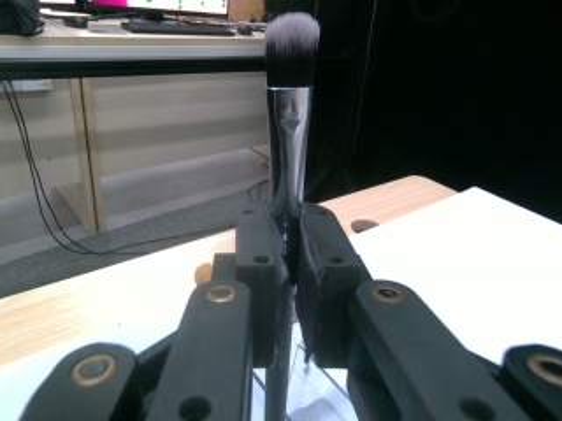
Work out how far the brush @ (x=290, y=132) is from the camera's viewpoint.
3.5 in
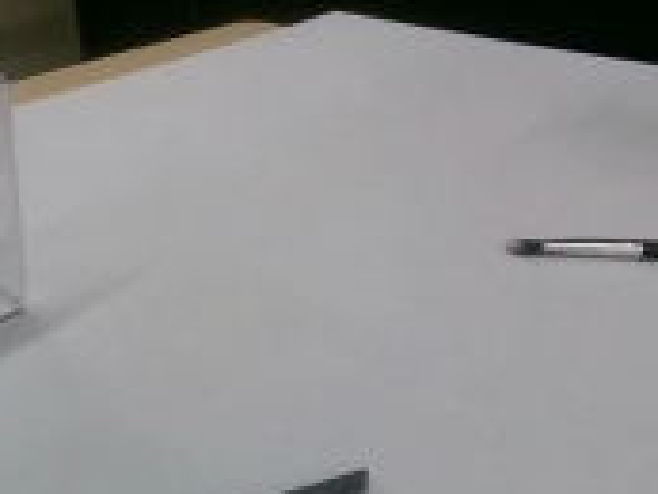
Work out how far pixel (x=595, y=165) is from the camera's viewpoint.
17.8 in
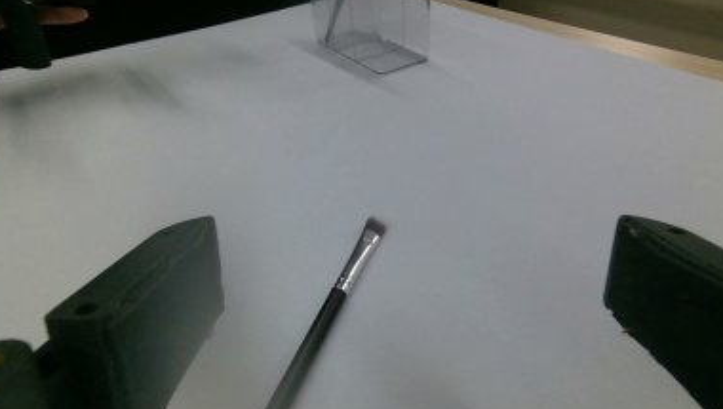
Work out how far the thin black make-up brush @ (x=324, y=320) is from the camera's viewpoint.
6.9 in
